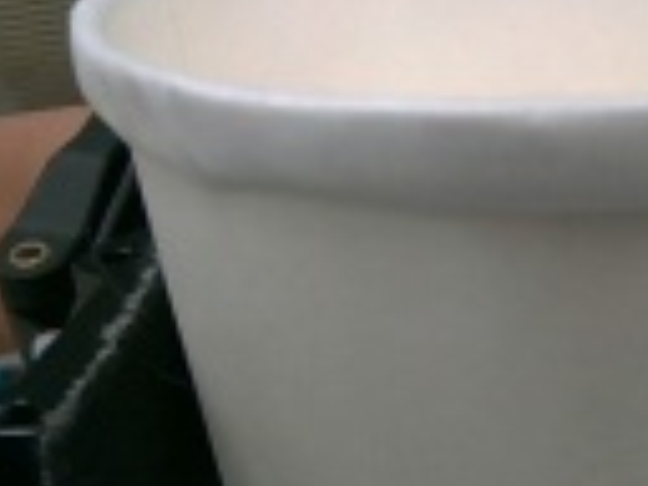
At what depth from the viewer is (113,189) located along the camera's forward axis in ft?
0.530

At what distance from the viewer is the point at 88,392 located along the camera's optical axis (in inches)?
3.16

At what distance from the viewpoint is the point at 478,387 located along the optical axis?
0.195 feet

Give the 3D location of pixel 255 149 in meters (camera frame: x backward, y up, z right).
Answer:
(-0.059, 0.005, -0.003)

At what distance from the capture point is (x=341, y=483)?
0.230ft

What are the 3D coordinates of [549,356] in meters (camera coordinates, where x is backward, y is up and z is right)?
(-0.057, -0.006, 0.012)

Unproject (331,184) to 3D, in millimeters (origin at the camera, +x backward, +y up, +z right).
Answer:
(-57, 3, 1)

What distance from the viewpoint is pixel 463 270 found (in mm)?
57

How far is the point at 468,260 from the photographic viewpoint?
0.056 metres

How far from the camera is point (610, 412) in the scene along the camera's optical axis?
0.059 metres

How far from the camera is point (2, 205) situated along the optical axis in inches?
12.40

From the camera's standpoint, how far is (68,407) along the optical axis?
0.257 ft
